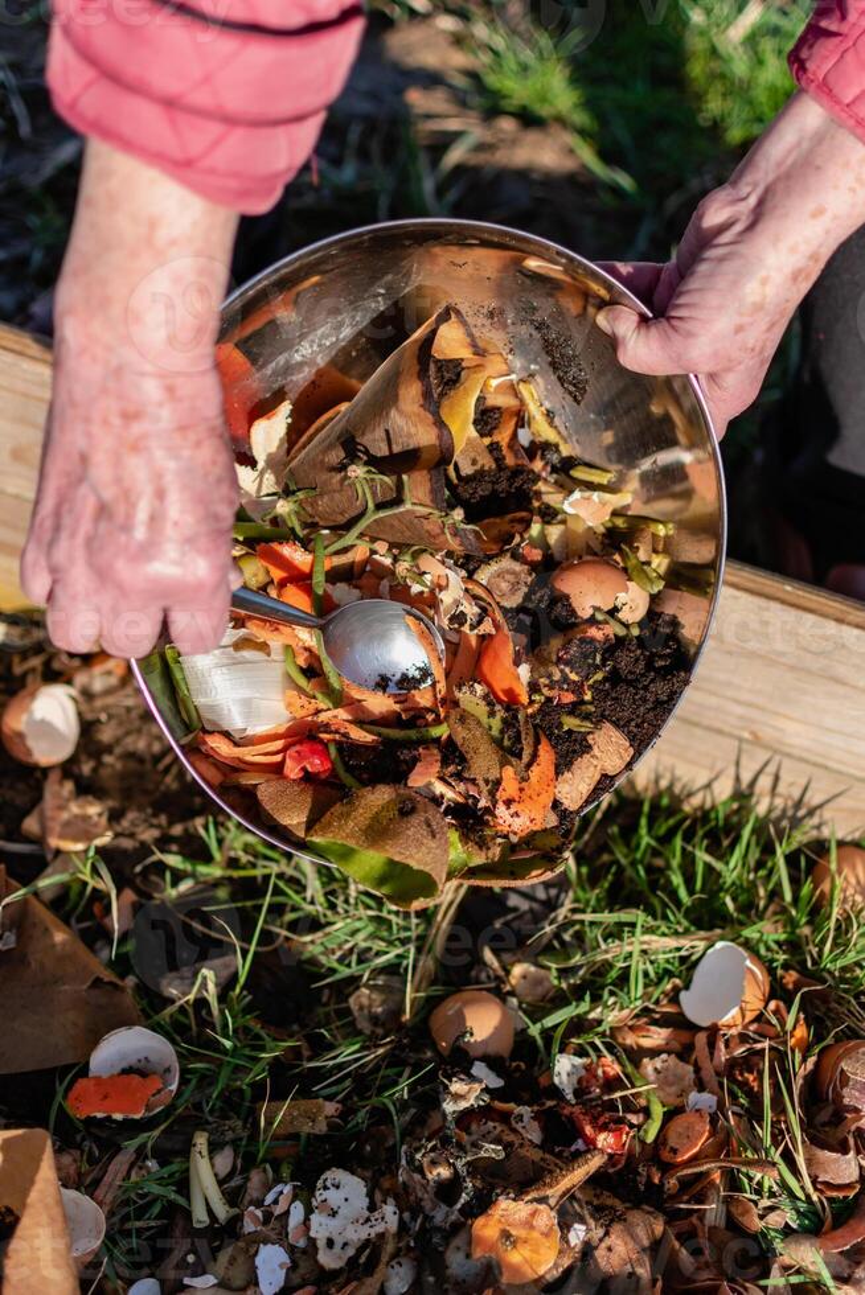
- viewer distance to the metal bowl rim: 0.746 meters
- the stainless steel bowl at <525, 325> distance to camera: 0.802 meters
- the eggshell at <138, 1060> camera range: 0.773 meters
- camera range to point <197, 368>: 0.625 meters
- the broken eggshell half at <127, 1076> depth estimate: 0.763 meters
